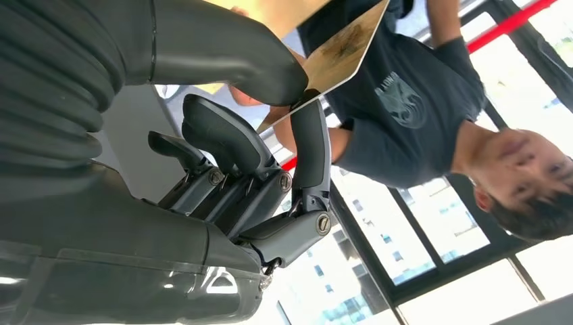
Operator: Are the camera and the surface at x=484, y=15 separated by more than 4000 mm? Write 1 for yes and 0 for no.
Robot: 0
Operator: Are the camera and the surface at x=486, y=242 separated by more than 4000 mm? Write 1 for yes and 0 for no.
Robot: 0
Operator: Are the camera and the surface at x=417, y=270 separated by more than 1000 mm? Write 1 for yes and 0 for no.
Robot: 1
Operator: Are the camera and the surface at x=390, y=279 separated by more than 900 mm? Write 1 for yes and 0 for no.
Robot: 1
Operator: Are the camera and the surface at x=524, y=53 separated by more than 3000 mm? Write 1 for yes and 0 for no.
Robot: 0
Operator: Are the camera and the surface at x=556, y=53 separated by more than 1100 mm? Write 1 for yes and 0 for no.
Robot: 1
